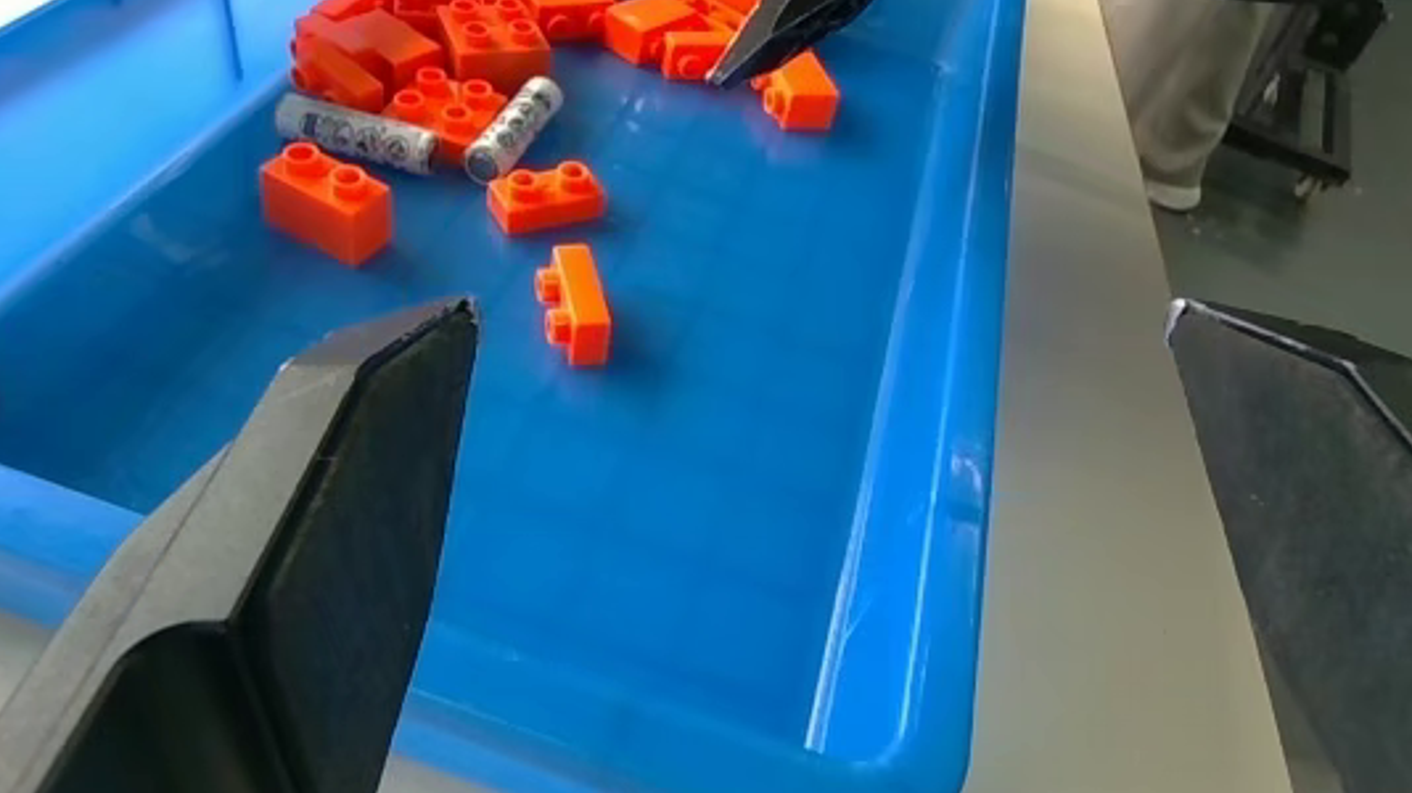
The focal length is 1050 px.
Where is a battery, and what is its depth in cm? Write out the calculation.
Position in the image: (366, 136)
Edges: (277, 113), (433, 154)
Size in pixels = sqrt((433 - 277)^2 + (154 - 113)^2) = 161 px
True size: about 4.8 cm
Distance = focal length * true size / size in pixels = 1050 * 4.8 / 161 = 31.3 cm
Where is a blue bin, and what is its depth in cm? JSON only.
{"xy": [702, 643], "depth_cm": 21.3}
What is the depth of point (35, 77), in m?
0.238
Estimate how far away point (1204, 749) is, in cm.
22.0
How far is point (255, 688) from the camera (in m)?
0.061
